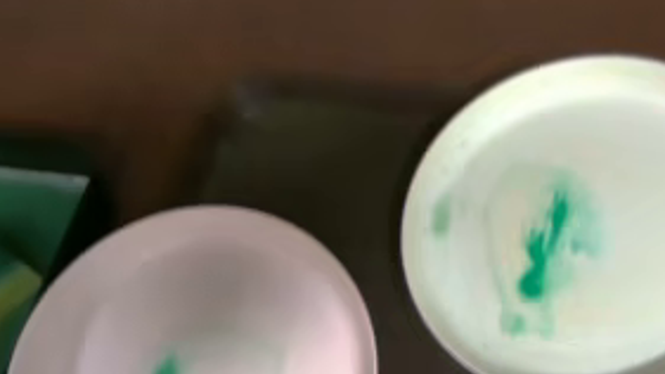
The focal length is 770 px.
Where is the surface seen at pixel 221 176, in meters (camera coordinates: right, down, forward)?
(-0.067, -0.006, 0.476)

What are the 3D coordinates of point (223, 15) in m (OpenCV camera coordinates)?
(-0.075, -0.120, 0.555)

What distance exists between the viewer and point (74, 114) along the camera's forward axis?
53.6 cm

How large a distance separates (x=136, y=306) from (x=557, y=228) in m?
0.228

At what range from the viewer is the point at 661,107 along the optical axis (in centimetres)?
39.2

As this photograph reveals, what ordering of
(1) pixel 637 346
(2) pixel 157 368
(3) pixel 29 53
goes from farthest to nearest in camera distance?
(3) pixel 29 53 > (2) pixel 157 368 > (1) pixel 637 346

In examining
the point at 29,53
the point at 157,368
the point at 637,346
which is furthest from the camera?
the point at 29,53

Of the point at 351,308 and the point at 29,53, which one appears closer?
the point at 351,308

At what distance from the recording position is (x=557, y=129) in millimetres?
412

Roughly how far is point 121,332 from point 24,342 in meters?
0.048

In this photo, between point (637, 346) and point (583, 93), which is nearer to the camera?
point (637, 346)

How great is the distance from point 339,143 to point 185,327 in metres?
0.142

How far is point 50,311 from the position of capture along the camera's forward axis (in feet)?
1.342

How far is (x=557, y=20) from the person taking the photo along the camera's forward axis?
19.05 inches

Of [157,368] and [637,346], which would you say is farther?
[157,368]

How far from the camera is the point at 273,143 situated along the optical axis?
48.1 cm

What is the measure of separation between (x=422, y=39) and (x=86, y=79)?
9.29 inches

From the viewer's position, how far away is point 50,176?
19.51 inches

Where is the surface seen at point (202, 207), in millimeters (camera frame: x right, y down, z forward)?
(-70, 12, 424)

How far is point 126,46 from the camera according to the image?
1.841ft

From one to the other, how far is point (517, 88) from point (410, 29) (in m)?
0.115

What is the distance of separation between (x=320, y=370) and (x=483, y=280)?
9.6cm

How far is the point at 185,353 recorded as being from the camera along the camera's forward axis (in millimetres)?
409
